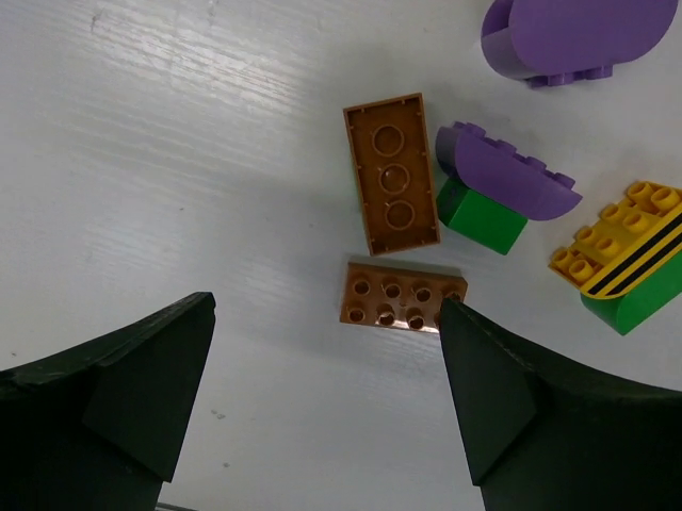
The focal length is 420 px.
Suppose the lens faces south horizontally: is the green brick seen at x=470, y=213 more to the east or west of the image centre? west
Reading the image line by line, starting at the top like a page of text, which of the orange-brown lego seen at x=387, y=130 or the green brick seen at x=470, y=213 comes later? the green brick
